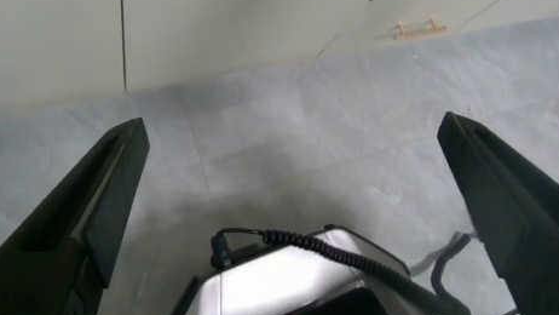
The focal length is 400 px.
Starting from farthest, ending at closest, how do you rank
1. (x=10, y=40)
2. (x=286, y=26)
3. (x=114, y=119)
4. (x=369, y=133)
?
(x=369, y=133) → (x=114, y=119) → (x=286, y=26) → (x=10, y=40)

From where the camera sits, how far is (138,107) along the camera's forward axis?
29.14 inches

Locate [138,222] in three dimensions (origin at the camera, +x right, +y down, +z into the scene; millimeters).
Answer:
(-264, 121, 730)

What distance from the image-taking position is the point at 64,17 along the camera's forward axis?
1.252 ft

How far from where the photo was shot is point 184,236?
0.760 m

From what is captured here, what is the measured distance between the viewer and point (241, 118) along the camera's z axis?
823 mm

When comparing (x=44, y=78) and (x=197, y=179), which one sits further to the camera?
(x=197, y=179)

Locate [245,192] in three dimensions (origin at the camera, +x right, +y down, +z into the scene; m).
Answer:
(-0.072, 0.071, 0.818)

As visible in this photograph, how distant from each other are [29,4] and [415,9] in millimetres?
634

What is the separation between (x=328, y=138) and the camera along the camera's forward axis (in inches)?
36.34

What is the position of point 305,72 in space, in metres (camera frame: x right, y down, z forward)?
(0.059, -0.196, 0.906)

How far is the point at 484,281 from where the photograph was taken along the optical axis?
1.017m

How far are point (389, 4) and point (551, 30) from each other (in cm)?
99.3

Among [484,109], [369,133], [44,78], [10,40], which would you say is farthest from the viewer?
[484,109]

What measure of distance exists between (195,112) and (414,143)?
0.576 m

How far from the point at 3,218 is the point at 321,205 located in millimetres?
611

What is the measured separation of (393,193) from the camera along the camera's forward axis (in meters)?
0.982

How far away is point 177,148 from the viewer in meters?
0.763

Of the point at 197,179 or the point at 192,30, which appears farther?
the point at 197,179

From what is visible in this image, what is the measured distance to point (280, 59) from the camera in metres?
0.740

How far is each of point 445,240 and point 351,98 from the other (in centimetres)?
43.3

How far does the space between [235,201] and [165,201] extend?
0.141 m

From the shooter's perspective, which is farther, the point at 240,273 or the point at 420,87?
the point at 420,87
